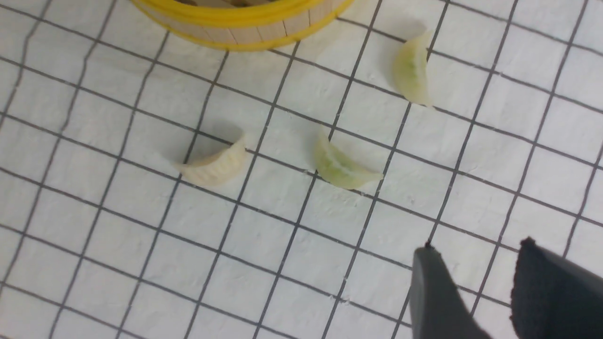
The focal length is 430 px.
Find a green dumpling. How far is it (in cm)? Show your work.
Location: (344, 165)
Endpoints: (331, 183), (349, 157)
Size in the image = √((349 - 331)² + (183 - 157)²) = 32 px
True size ≈ 2.3 cm
Depth = focal length × true size / size in the image = 430 × 2.3 / 32 = 30.9 cm
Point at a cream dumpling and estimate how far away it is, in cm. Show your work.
Location: (214, 166)
Endpoints: (186, 178), (246, 150)
Size in the image = √((246 - 186)² + (178 - 150)²) = 66 px
True size ≈ 4.9 cm
Depth = focal length × true size / size in the image = 430 × 4.9 / 66 = 31.9 cm
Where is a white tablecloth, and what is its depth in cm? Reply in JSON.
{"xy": [117, 212], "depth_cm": 32.6}
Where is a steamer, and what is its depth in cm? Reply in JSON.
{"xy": [244, 32], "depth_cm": 28.6}
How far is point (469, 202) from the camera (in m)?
0.319
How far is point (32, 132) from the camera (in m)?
0.330
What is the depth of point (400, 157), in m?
0.322
